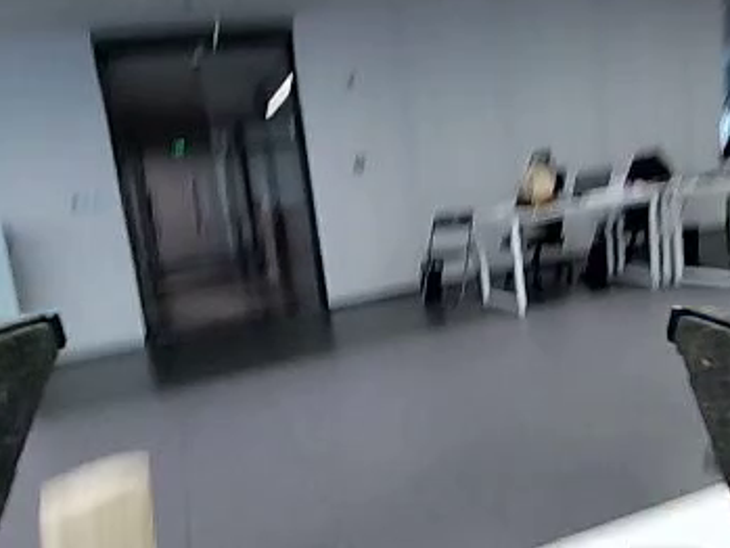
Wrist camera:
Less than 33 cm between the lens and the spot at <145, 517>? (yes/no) Yes
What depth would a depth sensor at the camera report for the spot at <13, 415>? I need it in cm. 9.3
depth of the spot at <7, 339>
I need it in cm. 9.1
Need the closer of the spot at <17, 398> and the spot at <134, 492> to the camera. spot at <17, 398>
